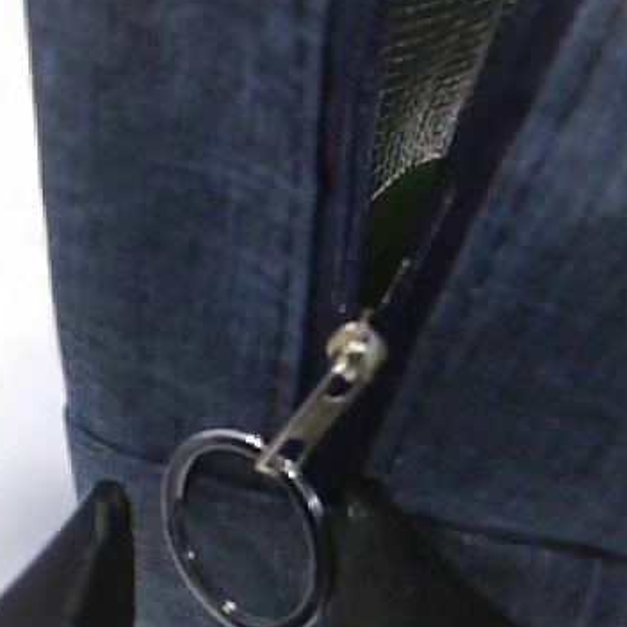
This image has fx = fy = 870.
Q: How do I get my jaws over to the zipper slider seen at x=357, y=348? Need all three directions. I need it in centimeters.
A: Right 1.5 cm, up 3.2 cm and back 0.7 cm.
